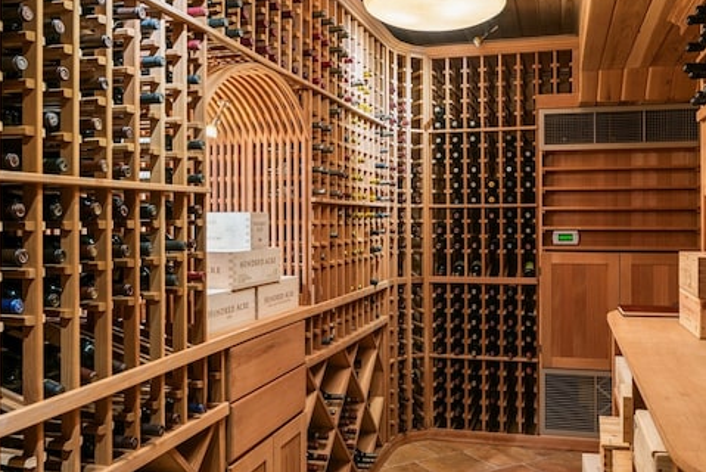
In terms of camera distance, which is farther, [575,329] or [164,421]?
[575,329]

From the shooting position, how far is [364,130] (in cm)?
424

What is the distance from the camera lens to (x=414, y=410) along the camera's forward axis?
5123 mm

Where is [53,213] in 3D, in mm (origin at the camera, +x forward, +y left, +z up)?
(1657, 737, 57)

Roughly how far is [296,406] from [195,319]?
2.98ft

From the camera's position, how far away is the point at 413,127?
16.8 feet

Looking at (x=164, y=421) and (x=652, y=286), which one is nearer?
(x=164, y=421)

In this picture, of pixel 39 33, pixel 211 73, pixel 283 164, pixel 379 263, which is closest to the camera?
pixel 39 33

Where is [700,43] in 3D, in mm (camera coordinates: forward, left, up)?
(2255, -1225, 677)

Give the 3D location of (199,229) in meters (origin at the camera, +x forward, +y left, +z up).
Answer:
(2.34, 0.54, 0.02)

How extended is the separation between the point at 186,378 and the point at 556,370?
3.33 metres

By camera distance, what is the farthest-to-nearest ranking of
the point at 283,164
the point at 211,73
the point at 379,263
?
the point at 379,263 → the point at 283,164 → the point at 211,73

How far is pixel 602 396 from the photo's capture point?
4744 millimetres

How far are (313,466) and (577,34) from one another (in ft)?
12.2

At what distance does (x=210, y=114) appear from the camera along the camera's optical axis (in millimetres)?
3282

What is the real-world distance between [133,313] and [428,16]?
5.37ft

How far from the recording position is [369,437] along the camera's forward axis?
4.39m

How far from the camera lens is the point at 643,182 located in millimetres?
4674

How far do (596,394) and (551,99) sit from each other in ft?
7.16

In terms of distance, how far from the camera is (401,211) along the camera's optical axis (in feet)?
16.5

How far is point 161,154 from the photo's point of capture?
207 cm

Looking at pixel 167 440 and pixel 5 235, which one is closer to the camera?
pixel 5 235

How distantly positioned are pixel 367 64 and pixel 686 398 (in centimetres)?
346
